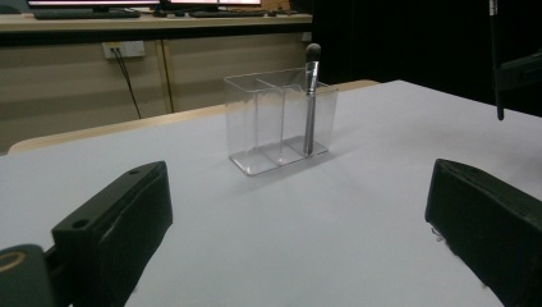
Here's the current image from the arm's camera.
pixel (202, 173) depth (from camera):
32.3 cm
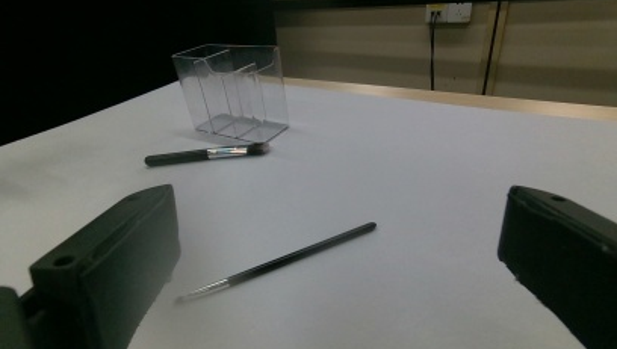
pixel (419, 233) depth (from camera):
24.0 cm
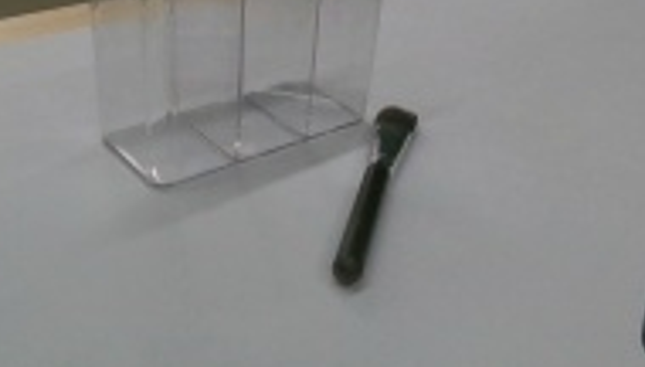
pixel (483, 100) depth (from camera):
42.2 cm
